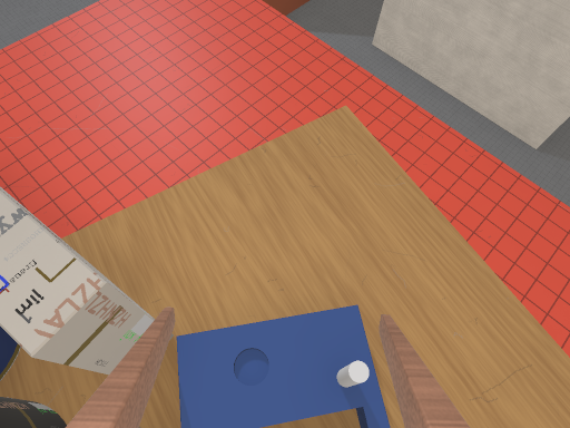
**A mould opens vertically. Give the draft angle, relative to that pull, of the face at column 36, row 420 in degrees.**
roughly 2°

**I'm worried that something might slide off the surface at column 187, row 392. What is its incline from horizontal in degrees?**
roughly 0°

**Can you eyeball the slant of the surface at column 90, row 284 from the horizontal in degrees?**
roughly 1°

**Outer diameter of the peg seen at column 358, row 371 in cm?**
roughly 1.0 centimetres

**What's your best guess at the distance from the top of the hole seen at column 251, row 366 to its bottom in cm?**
roughly 0.5 centimetres

